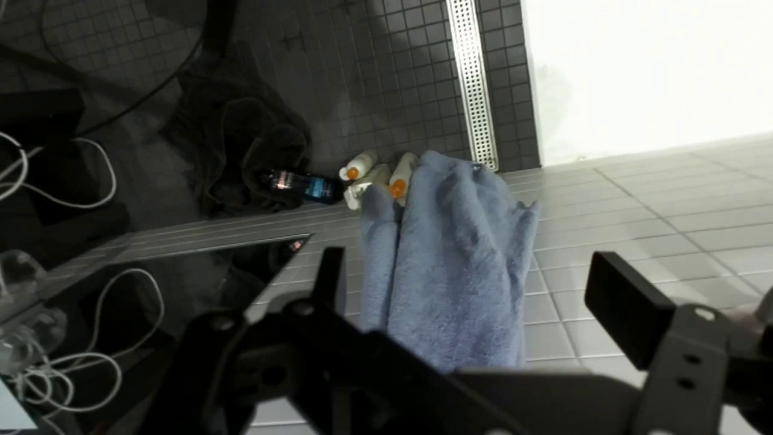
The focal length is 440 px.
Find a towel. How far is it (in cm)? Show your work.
Pixel: (449, 246)
Opposite edges: (365, 254), (527, 270)
Span in the image = sqrt((527 - 365)^2 + (270 - 254)^2) = 163 px
Physical span ≈ 19.8 cm
Distance from the camera = focal length * physical span / span in the image = 440 * 19.8 / 163 = 53.4 cm
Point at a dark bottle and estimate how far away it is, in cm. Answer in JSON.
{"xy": [320, 189], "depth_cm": 139.0}
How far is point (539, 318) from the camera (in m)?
0.567
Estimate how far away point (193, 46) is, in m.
1.397
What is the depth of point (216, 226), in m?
1.462
